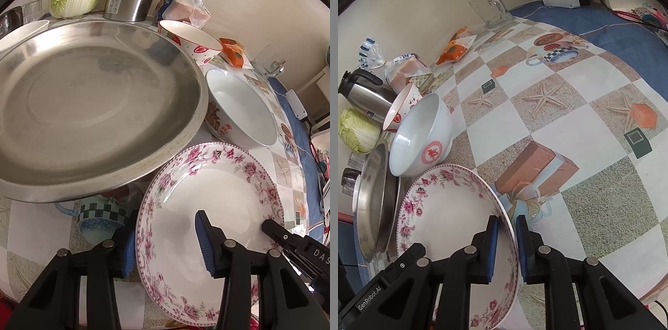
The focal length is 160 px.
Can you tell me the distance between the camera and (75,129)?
0.346 ft

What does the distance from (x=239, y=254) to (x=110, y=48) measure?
243 mm

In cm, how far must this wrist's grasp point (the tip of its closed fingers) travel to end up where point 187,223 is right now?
2.0

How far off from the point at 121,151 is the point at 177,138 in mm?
45

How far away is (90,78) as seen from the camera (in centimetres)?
12.8

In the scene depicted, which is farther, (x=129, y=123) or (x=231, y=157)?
(x=231, y=157)

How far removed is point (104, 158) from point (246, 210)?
15.7 centimetres

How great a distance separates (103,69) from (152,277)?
0.661 ft

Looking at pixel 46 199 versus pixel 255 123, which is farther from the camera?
pixel 255 123

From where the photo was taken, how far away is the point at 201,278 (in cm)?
11.2

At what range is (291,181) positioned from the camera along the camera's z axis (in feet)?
0.75

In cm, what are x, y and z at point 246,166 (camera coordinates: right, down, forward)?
(9.2, 0.0, 16.0)

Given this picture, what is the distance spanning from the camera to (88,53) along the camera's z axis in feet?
0.46

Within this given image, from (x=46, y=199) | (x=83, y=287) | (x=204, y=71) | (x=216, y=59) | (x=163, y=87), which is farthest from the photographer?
(x=216, y=59)

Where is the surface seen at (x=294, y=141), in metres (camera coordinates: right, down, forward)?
(0.339, -0.068, 0.301)

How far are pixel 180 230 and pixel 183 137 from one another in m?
0.08

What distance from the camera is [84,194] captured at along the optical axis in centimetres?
6.2

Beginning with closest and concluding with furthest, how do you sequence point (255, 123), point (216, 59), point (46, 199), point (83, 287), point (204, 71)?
point (46, 199) → point (83, 287) → point (255, 123) → point (204, 71) → point (216, 59)

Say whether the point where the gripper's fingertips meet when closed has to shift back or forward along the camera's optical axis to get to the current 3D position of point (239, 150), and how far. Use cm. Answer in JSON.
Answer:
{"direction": "forward", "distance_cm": 2.3}

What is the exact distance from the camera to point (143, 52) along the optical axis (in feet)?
0.52

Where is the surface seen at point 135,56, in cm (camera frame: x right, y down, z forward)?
(-3.7, -13.8, 15.9)

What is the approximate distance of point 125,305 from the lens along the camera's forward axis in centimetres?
8.9

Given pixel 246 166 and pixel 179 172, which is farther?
pixel 246 166

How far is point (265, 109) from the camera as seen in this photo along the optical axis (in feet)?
0.59

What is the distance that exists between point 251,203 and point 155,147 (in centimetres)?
13.9

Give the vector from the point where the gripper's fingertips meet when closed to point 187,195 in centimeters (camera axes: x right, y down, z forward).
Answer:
(1.8, -1.5, 0.8)

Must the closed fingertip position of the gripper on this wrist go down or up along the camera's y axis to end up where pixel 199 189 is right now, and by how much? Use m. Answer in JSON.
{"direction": "up", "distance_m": 0.019}
